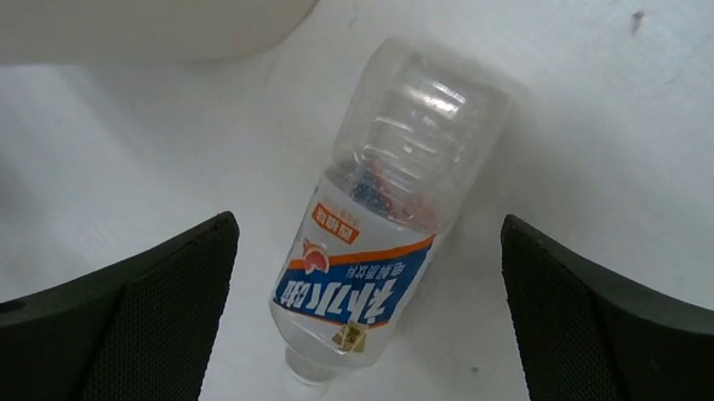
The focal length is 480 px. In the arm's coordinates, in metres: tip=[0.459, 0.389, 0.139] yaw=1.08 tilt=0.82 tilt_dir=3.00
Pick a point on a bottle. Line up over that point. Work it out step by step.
Bottle: pixel (421, 127)
Where the gripper would land: (424, 191)
Error right in the image ≈ -0.005 m
Error up in the image ≈ 0.028 m
Image right, in the arm's axes = (cos(yaw), sin(yaw)) = (cos(1.08), sin(1.08)) = (0.471, 0.882)
Image up, in the arm's axes = (-sin(yaw), cos(yaw)) = (-0.882, 0.471)
Move = error right × image right + error up × image up = -0.005 × (0.471, 0.882) + 0.028 × (-0.882, 0.471) = (-0.027, 0.009) m
Goal = tip + move = (0.459, 0.389) + (-0.027, 0.009) = (0.432, 0.398) m
Distance to move = √((-0.027)² + 0.009²) = 0.028 m
Already lined up (within 0.02 m)? 0.028 ≥ 0.02, so no
